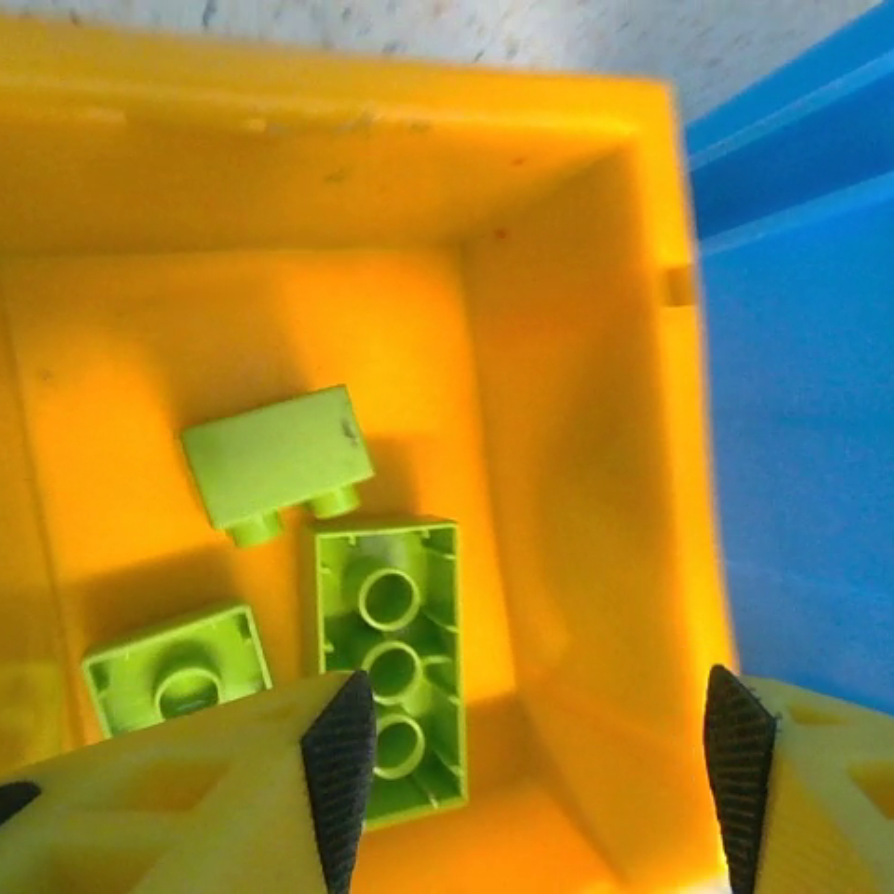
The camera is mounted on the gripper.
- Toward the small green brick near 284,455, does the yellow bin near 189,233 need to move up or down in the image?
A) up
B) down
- B) down
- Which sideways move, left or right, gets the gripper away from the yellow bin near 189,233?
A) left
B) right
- B) right
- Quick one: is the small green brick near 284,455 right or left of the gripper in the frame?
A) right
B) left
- B) left
